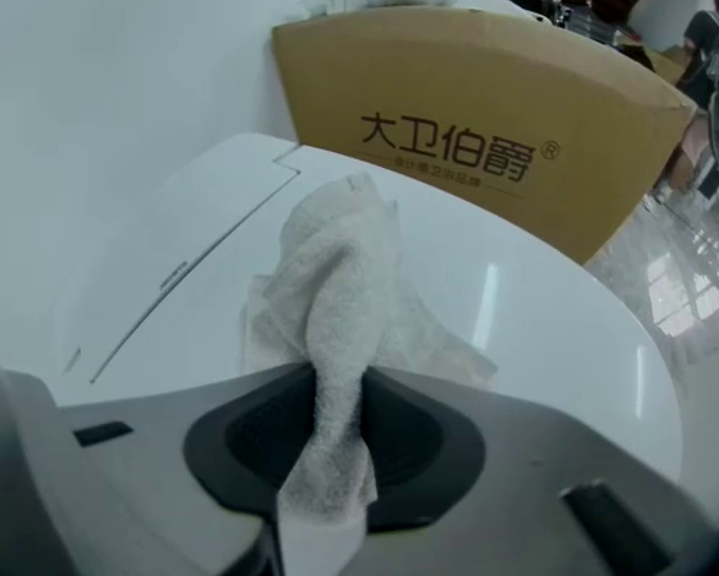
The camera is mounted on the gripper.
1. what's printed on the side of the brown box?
Dark Chinese characters, 大卫伯爵, with an ® mark
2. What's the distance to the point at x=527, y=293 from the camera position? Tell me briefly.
The point at x=527, y=293 appears at a camera distance of 148 mm.
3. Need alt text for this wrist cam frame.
A gripper holds a crumpled piece of soft material over a glossy white surface, with a cardboard box behind.
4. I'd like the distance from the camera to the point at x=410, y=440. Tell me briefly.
The z-distance from the camera to the point at x=410, y=440 is 73 mm.
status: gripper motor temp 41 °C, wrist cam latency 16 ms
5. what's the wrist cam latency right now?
The wrist cam latency is 16 ms.
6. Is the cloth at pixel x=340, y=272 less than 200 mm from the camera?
Yep.
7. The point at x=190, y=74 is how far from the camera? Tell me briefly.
Seen from the camera, the point at x=190, y=74 lies at a depth of 204 mm.
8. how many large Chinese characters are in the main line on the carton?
Four
